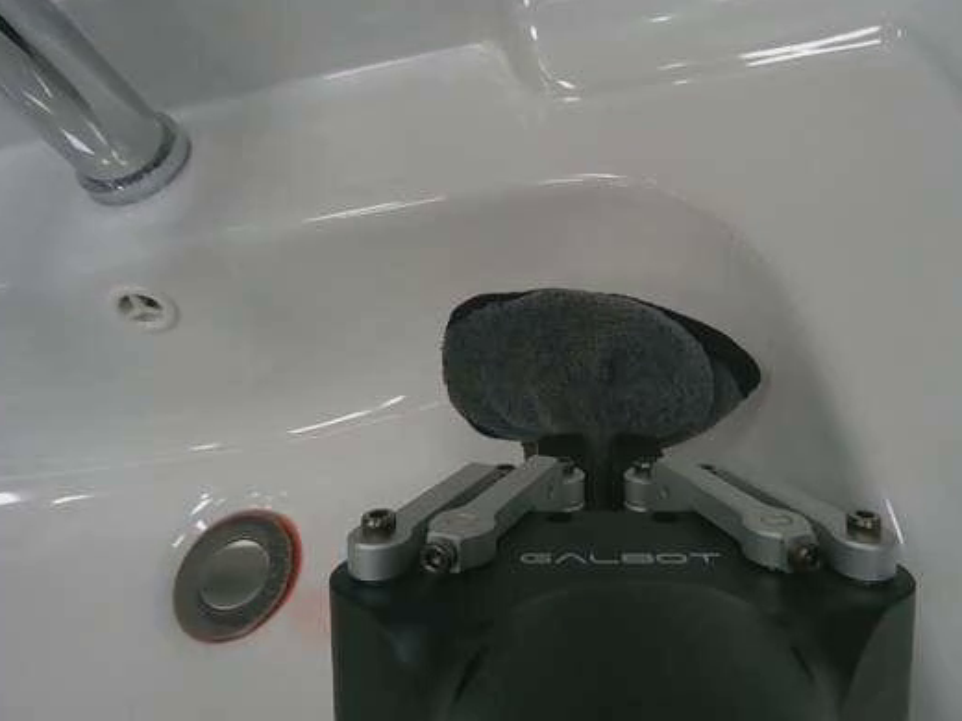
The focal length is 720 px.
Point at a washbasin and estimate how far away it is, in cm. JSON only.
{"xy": [813, 93], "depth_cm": 27.3}
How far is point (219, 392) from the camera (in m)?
0.333
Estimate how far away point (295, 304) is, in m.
0.308
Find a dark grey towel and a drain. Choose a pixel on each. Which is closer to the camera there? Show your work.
Dark grey towel: pixel (648, 361), depth ≈ 17.8 cm
Drain: pixel (147, 309), depth ≈ 30.8 cm
Compare the depths: 17.8 < 30.8
Answer: dark grey towel
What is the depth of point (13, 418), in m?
0.335
